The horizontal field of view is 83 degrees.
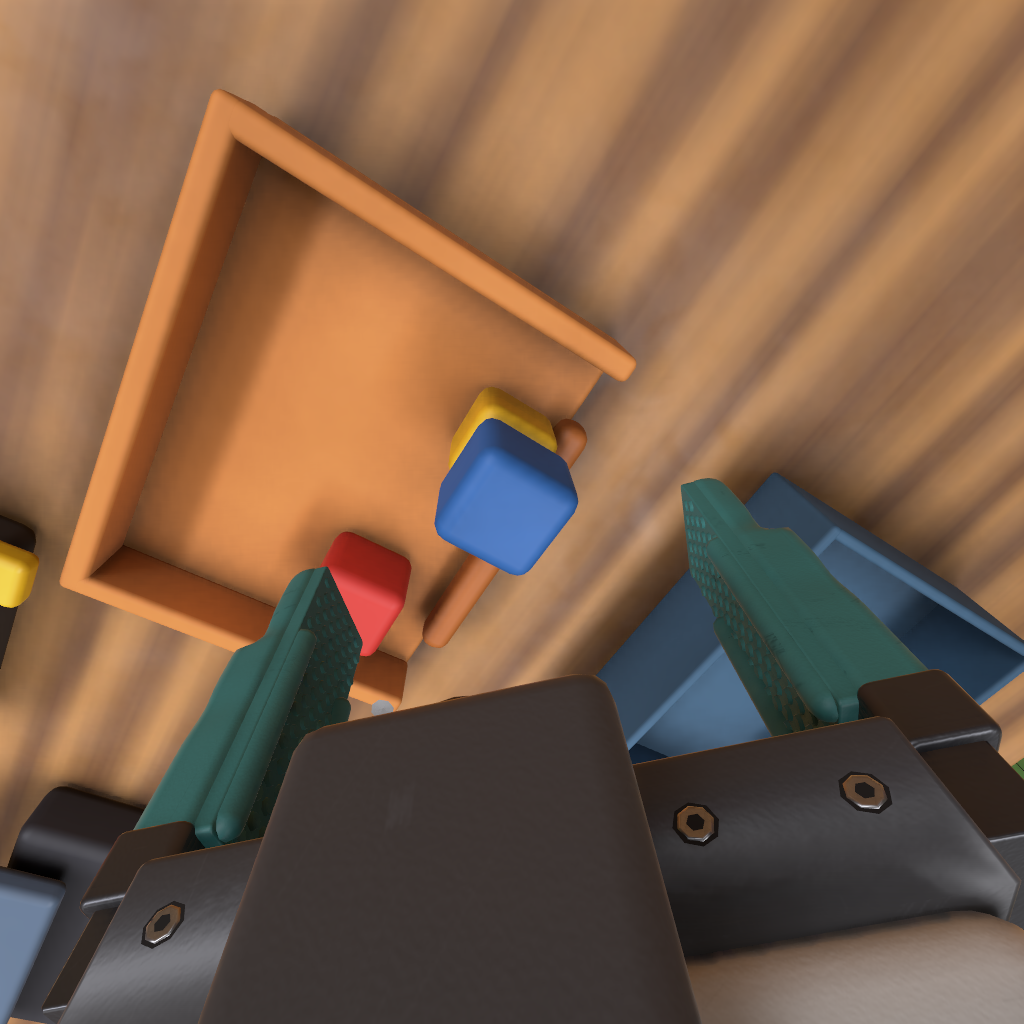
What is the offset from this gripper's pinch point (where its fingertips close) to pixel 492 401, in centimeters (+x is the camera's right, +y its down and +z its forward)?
(-0.7, -5.6, 5.6)

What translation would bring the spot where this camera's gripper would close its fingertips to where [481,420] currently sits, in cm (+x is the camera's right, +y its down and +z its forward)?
(-1.1, -4.9, 5.3)

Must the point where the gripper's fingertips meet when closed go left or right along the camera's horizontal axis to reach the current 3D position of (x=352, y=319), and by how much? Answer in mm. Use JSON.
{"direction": "left", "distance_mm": 62}

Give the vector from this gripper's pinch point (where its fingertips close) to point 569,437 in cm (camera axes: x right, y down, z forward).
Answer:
(2.3, -4.5, 7.4)

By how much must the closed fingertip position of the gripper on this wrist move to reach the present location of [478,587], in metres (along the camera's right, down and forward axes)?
(-0.015, 0.019, 0.105)

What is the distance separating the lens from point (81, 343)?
230mm

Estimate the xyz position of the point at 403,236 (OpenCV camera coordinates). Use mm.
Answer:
(-35, -88, 184)

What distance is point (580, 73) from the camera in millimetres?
197

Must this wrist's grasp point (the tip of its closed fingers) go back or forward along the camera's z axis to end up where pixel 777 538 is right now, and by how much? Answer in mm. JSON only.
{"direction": "back", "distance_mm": 41}

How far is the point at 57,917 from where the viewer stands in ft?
1.148

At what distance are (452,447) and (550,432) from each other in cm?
4.0

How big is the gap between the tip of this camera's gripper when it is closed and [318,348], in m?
0.131

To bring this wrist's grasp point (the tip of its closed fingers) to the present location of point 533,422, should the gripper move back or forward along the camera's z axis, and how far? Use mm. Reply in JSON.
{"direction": "forward", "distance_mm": 61}

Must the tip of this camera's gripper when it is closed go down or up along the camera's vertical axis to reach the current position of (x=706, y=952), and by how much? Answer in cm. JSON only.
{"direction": "down", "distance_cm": 2.6}

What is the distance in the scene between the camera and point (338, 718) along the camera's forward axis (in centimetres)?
13.5

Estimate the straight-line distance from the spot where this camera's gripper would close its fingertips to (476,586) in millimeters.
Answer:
107

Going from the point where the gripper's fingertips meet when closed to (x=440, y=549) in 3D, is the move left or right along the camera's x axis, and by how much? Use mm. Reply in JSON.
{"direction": "left", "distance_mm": 34}

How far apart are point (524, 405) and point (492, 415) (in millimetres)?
28

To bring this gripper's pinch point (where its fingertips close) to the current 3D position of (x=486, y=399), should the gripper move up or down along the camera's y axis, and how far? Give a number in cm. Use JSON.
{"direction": "up", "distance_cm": 5.8}

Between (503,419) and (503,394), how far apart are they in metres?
0.022
